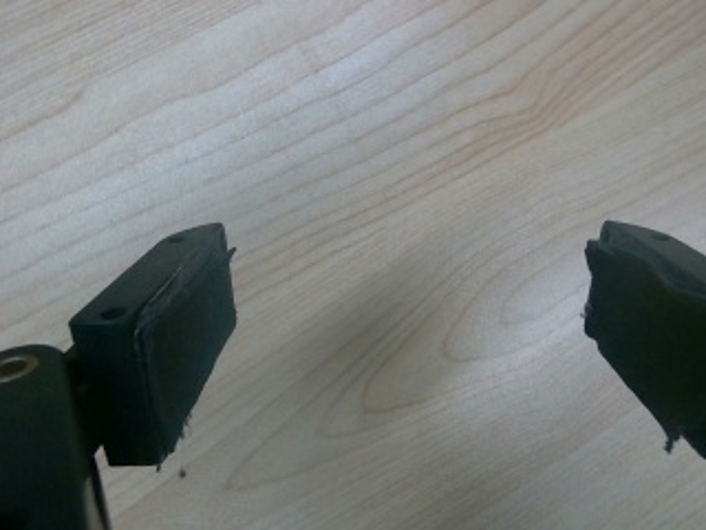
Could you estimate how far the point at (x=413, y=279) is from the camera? ~5.9 in
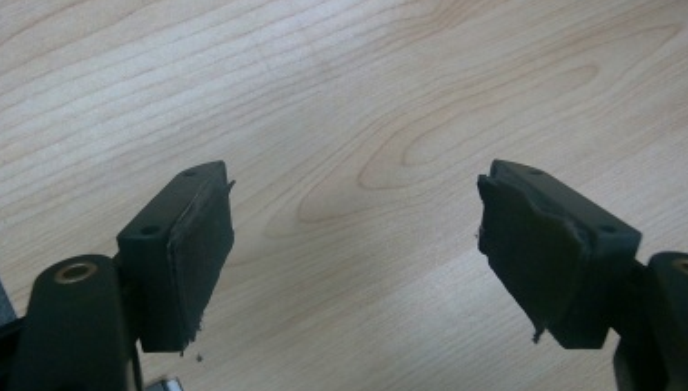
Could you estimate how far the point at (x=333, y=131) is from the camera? ~6.7 in
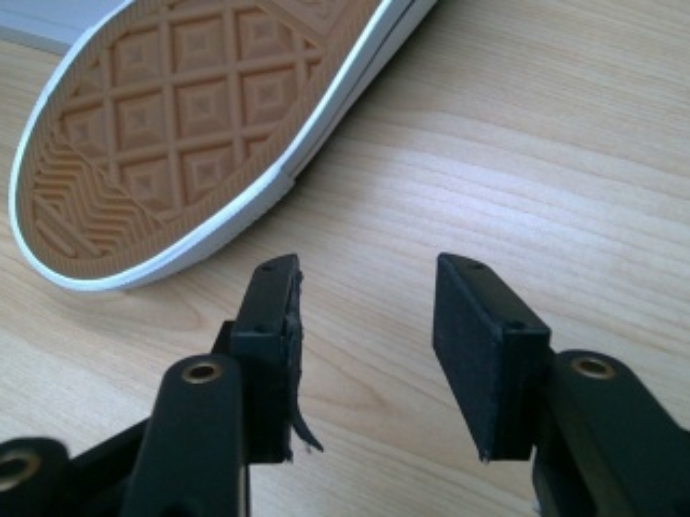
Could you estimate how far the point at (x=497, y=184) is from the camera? ~7.8 in
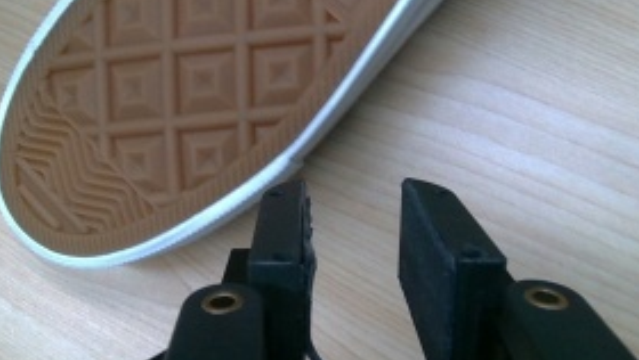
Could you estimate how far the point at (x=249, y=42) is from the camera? ~6.0 in
